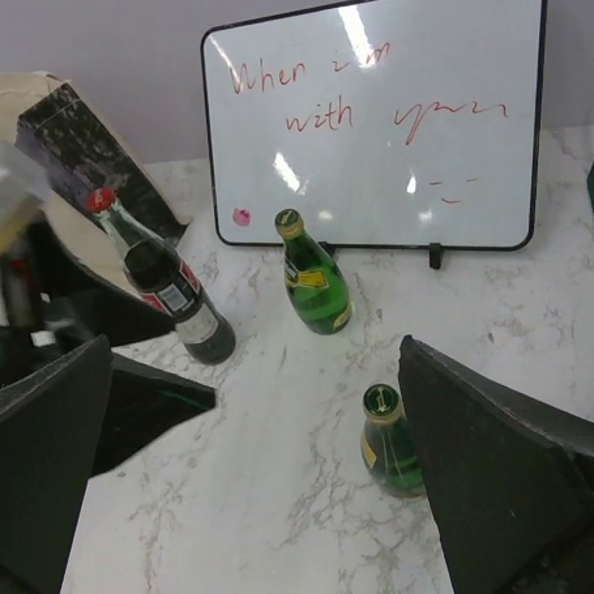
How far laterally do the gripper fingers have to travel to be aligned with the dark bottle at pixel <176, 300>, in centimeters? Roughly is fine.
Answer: left 8cm
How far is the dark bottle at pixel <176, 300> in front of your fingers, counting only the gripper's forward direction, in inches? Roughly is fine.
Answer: about 10in
